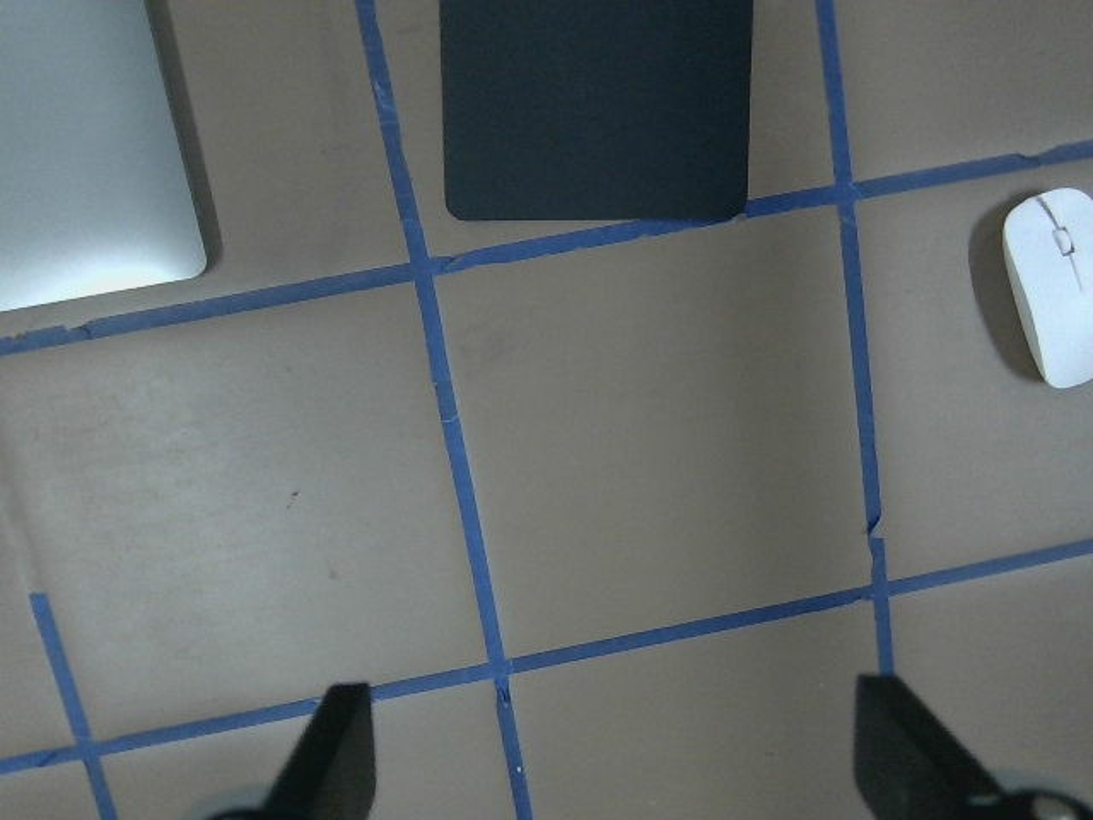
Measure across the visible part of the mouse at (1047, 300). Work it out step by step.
Actual size: about 10.8 cm
Endpoints: (1047, 192), (1047, 383)
Apparent size = 383 - 192 = 191 px
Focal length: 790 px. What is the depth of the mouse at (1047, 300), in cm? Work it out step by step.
Depth = focal length * actual size / apparent size = 790 * 10.8 / 191 = 44.7 cm
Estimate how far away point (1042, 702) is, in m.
0.515
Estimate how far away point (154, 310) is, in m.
0.422
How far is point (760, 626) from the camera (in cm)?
48.7
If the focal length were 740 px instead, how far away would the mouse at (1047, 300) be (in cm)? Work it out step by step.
Depth = focal length * actual size / apparent size = 740 * 10.8 / 191 = 41.8 cm
